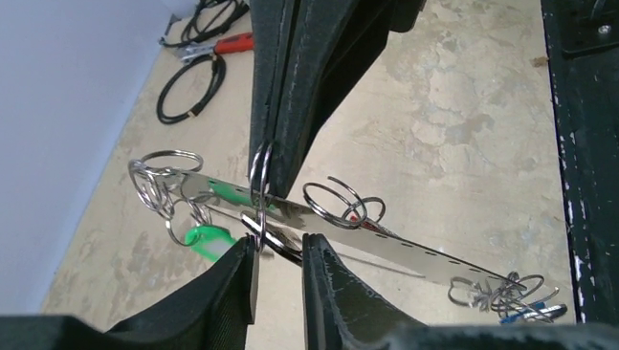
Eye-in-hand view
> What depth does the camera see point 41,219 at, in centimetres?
Close to 67.6 centimetres.
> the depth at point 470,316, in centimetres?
Estimated at 33.1 centimetres.
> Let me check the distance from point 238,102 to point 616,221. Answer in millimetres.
About 492 millimetres, straight-line.
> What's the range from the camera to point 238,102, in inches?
Depth: 24.9 inches.
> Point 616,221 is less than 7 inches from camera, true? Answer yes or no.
no
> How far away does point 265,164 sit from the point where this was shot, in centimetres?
I'd say 12.2 centimetres.
